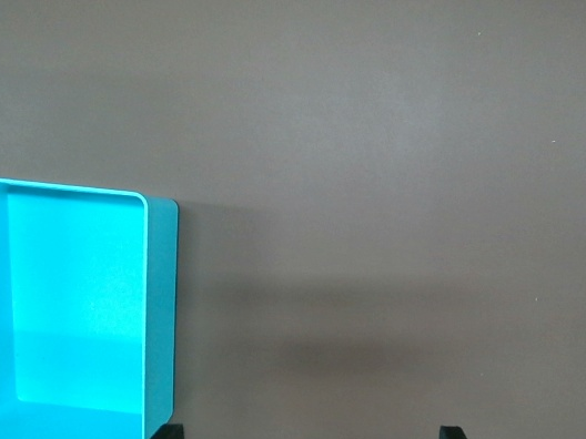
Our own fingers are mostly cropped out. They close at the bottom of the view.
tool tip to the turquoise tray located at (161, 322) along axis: 35 centimeters
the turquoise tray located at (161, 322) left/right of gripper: Left
